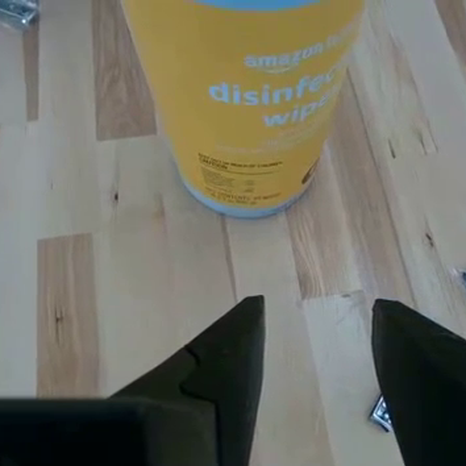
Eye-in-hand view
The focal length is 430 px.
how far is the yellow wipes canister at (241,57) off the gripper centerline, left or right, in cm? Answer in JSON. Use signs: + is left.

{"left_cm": 2.5}

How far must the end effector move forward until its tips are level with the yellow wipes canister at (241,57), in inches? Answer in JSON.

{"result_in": 3.1}

